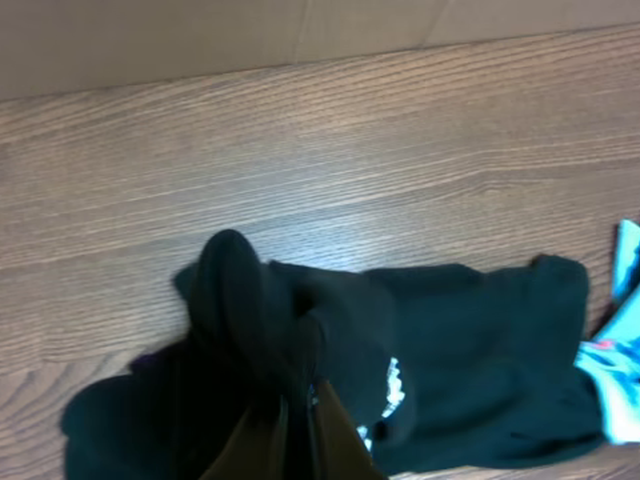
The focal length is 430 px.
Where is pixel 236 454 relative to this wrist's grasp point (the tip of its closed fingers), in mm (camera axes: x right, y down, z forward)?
(-6, -4, -36)

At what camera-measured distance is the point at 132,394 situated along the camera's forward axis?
0.347 m

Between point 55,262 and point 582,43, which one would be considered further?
point 582,43

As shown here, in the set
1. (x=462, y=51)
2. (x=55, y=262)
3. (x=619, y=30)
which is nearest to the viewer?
(x=55, y=262)

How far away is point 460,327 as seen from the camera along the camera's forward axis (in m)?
0.398

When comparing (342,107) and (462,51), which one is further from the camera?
(462,51)

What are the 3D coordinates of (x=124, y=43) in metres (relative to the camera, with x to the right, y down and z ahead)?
(-0.168, -0.169, 0.362)

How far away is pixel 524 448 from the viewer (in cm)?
38.5

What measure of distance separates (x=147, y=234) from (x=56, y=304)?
96 mm

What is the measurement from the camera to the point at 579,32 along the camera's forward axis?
0.529 m

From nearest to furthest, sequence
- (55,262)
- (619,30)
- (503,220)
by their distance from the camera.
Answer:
(55,262) → (503,220) → (619,30)

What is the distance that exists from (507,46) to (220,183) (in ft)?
1.203

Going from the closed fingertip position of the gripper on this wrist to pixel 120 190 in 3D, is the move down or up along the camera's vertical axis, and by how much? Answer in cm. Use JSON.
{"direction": "up", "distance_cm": 8.0}

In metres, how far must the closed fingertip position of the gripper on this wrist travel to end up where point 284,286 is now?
0.287

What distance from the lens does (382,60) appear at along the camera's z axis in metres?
0.475

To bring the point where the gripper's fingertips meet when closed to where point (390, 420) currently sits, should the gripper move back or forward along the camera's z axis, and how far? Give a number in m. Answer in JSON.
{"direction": "forward", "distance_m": 0.261}

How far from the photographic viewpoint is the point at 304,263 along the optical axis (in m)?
0.402

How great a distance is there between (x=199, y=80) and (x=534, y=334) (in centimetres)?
40.6

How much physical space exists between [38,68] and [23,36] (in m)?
0.042

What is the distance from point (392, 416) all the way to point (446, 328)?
0.304 ft

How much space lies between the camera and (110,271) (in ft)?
1.223

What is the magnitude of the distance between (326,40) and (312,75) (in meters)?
0.040

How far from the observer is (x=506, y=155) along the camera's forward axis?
0.468m

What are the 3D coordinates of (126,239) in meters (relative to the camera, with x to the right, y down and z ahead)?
(-0.175, -0.001, 0.382)

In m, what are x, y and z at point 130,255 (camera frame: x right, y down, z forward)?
(-0.170, 0.014, 0.379)

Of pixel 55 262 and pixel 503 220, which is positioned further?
pixel 503 220

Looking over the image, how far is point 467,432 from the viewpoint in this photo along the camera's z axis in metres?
0.374
